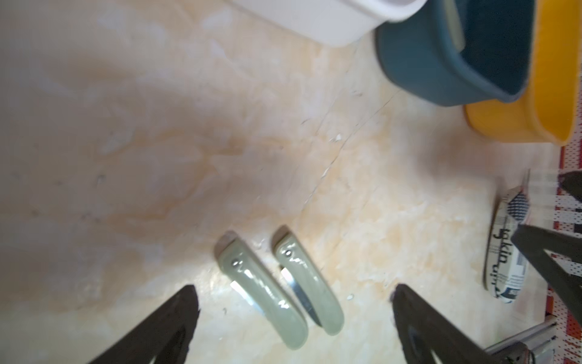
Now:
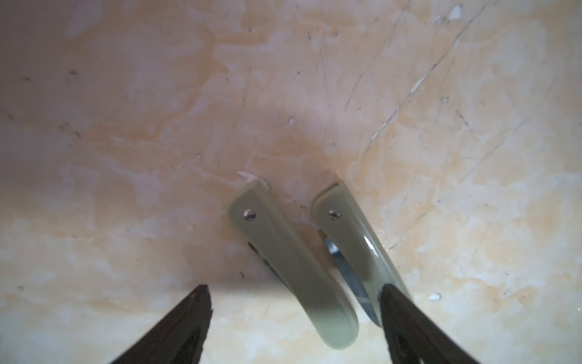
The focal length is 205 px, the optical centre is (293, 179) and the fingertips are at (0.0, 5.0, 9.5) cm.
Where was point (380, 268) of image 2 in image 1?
[317, 284]
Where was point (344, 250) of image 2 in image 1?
[295, 275]
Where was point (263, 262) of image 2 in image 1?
[242, 296]
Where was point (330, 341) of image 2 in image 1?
[290, 344]
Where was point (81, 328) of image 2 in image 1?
out of view
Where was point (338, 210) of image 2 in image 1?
[290, 250]
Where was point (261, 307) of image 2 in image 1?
[239, 334]
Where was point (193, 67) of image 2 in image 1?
[195, 169]
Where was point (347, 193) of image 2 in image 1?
[294, 238]
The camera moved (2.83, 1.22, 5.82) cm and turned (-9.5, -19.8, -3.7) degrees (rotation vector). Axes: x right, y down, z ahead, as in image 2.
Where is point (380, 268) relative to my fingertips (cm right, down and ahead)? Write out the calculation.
Match in image 1: (317, 284)
Lens distortion: small, but non-square pixels can throw off triangulation
Estimated depth ≈ 10.6 cm
Right of the camera ≈ 4.5 cm
Down from the camera ≈ 4.3 cm
Offset = (right, down, depth) − fingertips = (4.5, 4.3, 10.6) − (0.0, 5.0, 9.5) = (4.5, -0.7, 1.1) cm
If I closed now, would that point be between the fingertips? maybe
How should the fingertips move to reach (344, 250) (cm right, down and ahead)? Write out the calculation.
Match in image 1: (295, 275)
Lens distortion: small
Without the rotation = (295, 275) rotated by (9.5, 19.8, 3.7) degrees = (361, 242)
Shift in x = 361 − 344 = 17 px
Pixels from centre = 361 − 293 = 68 px
Depth = (focal length × move right − pixels from centre × move ahead) / shift = (205 × 2.83 − 68 × 5.82) / 17 = (580.15 − 395.76) / 17 = 184.39 / 17 = 10.8 cm
Right of the camera ≈ 2.7 cm
Down from the camera ≈ 3.5 cm
Offset = (right, down, depth) − fingertips = (2.7, 3.5, 10.8) − (0.0, 5.0, 9.5) = (2.7, -1.5, 1.3) cm
If I closed now, would that point be between the fingertips? no
